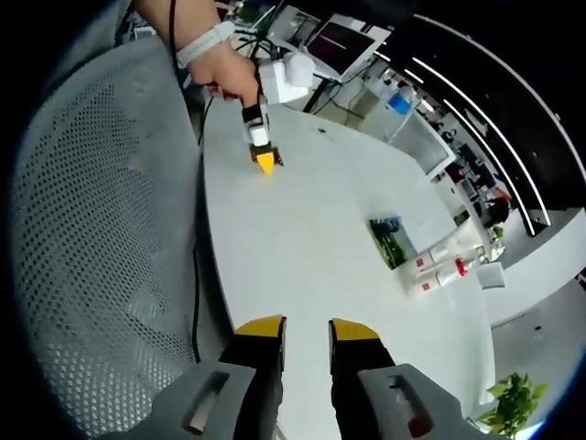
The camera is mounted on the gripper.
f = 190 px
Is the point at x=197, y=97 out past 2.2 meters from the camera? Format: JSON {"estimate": false}
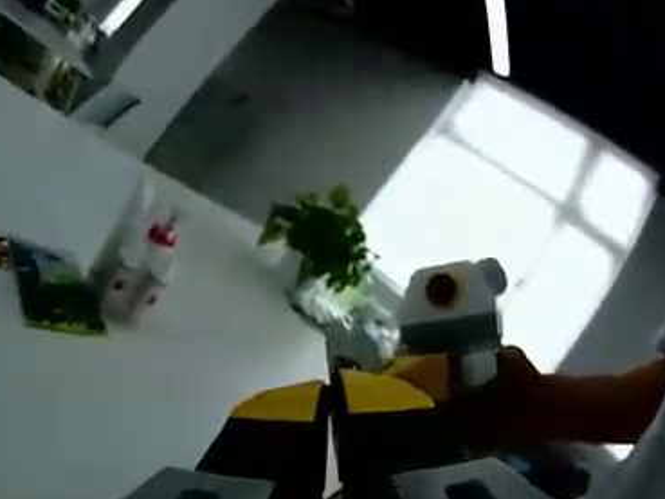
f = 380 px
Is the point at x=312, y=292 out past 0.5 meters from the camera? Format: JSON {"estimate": true}
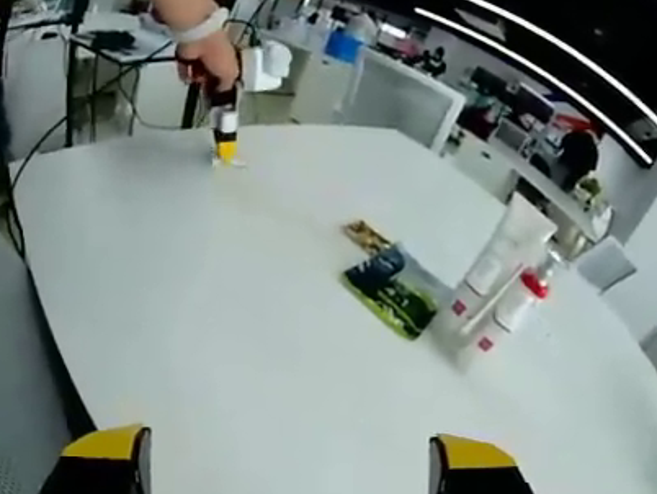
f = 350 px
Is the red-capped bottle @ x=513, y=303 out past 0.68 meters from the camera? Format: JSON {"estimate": false}
